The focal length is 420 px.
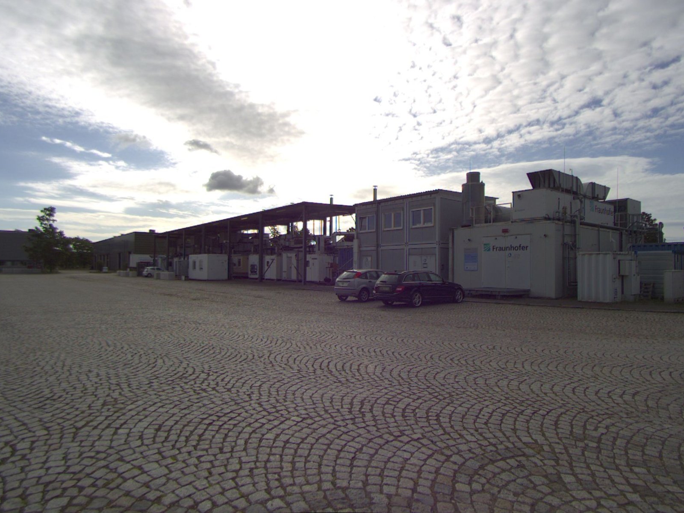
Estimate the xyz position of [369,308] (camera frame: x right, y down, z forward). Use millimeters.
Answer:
(1012, 1829, 15551)

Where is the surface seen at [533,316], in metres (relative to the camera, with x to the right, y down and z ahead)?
(6.04, 1.83, 13.38)

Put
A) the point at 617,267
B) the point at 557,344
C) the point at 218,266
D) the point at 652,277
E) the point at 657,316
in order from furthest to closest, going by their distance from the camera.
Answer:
the point at 218,266, the point at 652,277, the point at 617,267, the point at 657,316, the point at 557,344

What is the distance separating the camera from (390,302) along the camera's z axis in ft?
56.7

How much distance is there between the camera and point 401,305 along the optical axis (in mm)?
16222

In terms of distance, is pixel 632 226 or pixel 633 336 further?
pixel 632 226

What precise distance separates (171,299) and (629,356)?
16.4 meters

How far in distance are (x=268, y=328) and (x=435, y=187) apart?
17639mm

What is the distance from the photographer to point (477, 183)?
23210 mm

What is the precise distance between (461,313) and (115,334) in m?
10.1

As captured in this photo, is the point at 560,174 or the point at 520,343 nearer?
the point at 520,343

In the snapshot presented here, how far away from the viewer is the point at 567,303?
1705 centimetres

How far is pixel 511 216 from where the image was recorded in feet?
69.3

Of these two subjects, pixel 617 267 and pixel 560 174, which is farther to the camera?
pixel 560 174

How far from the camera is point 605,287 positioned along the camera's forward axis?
1773cm

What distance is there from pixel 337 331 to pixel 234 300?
10.8 meters

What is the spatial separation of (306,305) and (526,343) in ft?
31.4

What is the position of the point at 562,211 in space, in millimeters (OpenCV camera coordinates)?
(10368, -2014, 19968)

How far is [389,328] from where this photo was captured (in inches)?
381

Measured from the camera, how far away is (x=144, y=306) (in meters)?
14.6

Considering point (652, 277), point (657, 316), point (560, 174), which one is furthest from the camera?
point (560, 174)

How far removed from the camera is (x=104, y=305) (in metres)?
14.6

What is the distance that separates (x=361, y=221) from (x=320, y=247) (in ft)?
30.1
